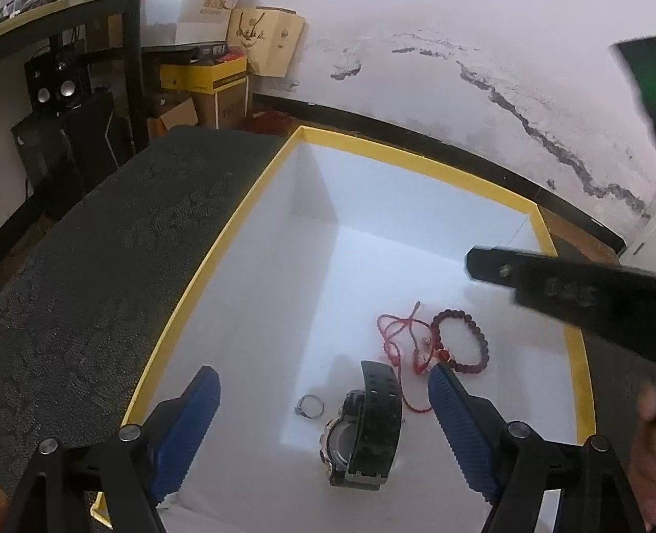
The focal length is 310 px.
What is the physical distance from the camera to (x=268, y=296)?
26.5 centimetres

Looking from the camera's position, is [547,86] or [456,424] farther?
[547,86]

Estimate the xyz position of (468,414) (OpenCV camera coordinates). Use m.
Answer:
(0.042, 0.043, 0.079)

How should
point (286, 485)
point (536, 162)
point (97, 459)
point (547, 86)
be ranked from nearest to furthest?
point (97, 459), point (286, 485), point (547, 86), point (536, 162)

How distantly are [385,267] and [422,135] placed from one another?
1.404 meters

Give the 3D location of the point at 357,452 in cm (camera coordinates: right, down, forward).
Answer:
(1.6, 9.9, 14.6)

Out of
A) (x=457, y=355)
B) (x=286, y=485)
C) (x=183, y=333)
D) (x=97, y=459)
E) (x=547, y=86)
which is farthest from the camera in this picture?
(x=547, y=86)

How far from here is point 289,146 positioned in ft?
0.802

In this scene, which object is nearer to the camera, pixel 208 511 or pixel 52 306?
pixel 208 511

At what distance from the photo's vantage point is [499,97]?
118.8cm

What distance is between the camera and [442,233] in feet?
1.019

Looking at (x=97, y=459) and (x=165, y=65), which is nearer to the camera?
(x=97, y=459)

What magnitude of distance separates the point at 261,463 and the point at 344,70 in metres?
1.590

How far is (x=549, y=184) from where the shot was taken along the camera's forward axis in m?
1.387

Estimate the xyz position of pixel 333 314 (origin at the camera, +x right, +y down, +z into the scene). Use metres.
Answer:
(0.005, 0.041, 0.268)

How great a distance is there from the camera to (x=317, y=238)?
1.055 feet

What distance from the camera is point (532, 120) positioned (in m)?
1.200

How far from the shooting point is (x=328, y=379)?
22.8 cm

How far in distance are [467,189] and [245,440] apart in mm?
278

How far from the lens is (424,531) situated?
0.155 m

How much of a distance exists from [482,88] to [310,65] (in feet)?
2.779

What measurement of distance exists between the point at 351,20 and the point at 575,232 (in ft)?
5.436

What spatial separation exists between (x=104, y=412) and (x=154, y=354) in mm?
128
